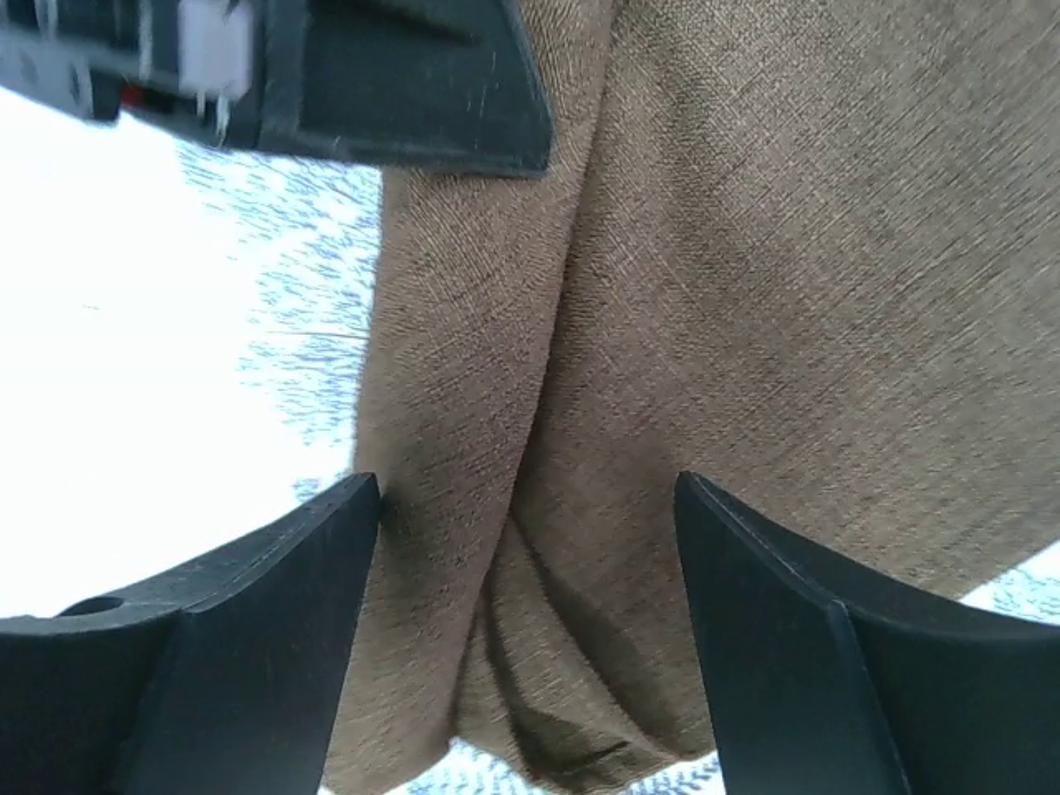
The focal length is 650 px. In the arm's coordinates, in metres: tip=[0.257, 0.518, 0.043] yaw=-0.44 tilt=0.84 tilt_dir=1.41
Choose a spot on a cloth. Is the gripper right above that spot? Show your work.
Cloth: at (774, 280)
Where the gripper would land: (549, 473)
Offset right in the image ≈ 0.053 m
Offset up in the image ≈ 0.047 m
Image right, in the arm's axes = (cos(yaw), sin(yaw)) = (cos(-0.44), sin(-0.44)) = (0.905, -0.426)
Image up, in the arm's axes = (-sin(yaw), cos(yaw)) = (0.426, 0.905)
Move = offset right × image right + offset up × image up = 0.053 × (0.905, -0.426) + 0.047 × (0.426, 0.905) = (0.068, 0.020) m
New position = tip + move = (0.257, 0.518) + (0.068, 0.020) = (0.325, 0.538) m
Length of the move = √(0.068² + 0.020²) = 0.071 m
Lined up (within 0.02 m)? 0.071 ≥ 0.02, so no
